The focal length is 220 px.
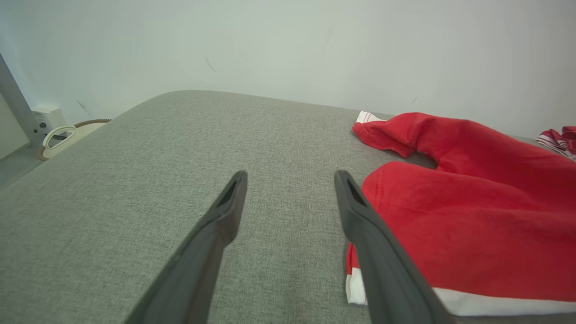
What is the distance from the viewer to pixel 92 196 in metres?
0.20

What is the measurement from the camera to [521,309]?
14.3cm

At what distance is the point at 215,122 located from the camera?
0.32 metres

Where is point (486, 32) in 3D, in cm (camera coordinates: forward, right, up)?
(47.9, 46.6, 28.8)

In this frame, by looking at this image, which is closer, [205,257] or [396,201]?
[205,257]

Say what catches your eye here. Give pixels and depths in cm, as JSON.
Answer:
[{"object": "shorts", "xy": [473, 211], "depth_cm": 18.6}]

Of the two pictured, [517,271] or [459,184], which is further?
[459,184]

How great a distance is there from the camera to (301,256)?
0.17m

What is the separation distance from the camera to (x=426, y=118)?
247mm

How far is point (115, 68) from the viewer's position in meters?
0.59

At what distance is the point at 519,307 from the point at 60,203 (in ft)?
1.26

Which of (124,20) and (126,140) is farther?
(124,20)

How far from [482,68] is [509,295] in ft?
1.93

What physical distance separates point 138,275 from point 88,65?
71.7 centimetres

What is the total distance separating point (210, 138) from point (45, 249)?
178mm

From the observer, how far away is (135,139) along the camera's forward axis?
0.902 feet

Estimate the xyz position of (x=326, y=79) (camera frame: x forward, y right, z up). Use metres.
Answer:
(0.566, 0.103, 0.198)

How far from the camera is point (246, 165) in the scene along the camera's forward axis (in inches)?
9.54
